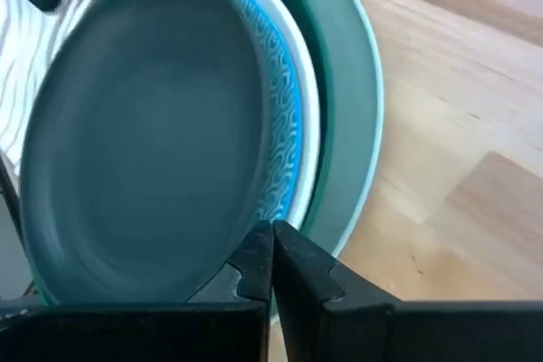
to point at the teal plate near (333, 21) how must the gripper move in left right and up down
I need it in millimeters. Return JSON. Count right and down as positive.

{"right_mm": 30, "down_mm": -72}

How much reach is still needed along the approach axis to get level with the teal plate near (333, 21)? I need it in millimeters. Return JSON.

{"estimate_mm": 83}

